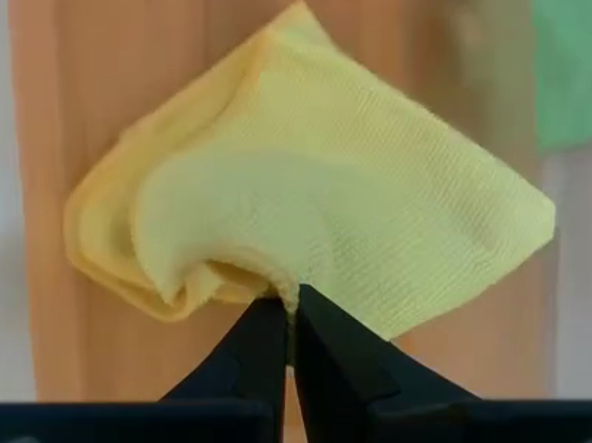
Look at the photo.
point (58,187) depth value (cm): 18.4
estimated depth of point (163,110) (cm): 19.3
point (102,335) ↔ point (58,187) distance (cm): 6.5
